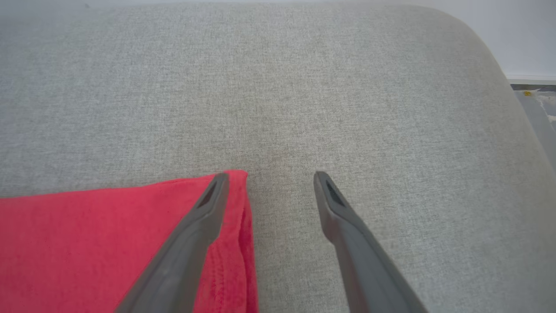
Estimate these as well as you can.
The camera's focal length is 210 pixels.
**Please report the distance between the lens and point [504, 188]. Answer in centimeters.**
15.9 cm

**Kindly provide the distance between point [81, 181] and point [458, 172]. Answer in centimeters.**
25.4 cm

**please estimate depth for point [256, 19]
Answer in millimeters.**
191 mm

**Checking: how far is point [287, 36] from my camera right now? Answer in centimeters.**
18.4 cm

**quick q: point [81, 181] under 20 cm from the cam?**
Yes

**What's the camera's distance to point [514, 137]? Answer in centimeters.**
18.0 cm

